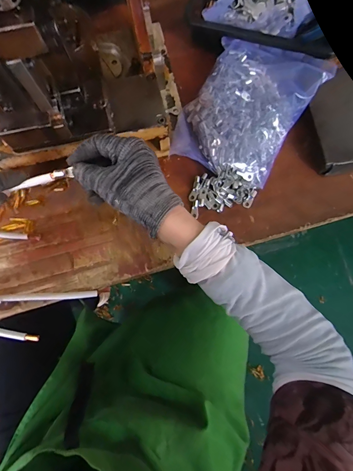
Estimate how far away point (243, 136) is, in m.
0.43
